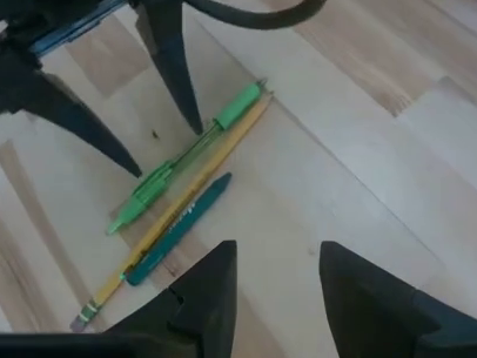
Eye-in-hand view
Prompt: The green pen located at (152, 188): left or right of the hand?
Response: left

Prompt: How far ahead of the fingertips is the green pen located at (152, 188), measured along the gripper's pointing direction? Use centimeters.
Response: 13.1 centimeters in the pointing direction.

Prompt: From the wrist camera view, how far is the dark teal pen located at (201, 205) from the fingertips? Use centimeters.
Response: 13.1 centimeters away.

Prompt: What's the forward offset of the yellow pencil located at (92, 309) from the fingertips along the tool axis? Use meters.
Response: Approximately 0.094 meters.

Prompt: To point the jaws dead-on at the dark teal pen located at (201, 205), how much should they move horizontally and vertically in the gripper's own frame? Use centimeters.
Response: Move 3.6 centimeters to the left and 3.5 centimeters down.

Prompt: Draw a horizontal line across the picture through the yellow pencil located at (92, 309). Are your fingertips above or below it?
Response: The fingertips appear above the yellow pencil located at (92, 309) in the picture.

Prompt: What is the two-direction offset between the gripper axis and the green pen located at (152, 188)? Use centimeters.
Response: To center the green pen located at (152, 188) on the tool axis, the gripper moves 6.8 centimeters to the left and 2.8 centimeters down.

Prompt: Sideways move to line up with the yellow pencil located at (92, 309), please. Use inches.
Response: Approximately 4.0 inches to the left.

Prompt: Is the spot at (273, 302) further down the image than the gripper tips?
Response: Yes.

